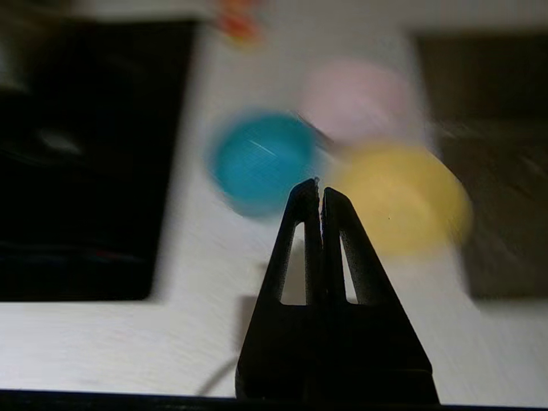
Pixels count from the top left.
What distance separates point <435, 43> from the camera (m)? 0.501 metres.
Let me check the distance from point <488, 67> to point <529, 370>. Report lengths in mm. 364 millimetres.
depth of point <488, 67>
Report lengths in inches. 18.6 inches.
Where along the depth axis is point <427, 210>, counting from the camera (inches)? 14.4 inches.
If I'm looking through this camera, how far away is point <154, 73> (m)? 0.494 metres.
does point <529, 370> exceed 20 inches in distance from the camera Nope.
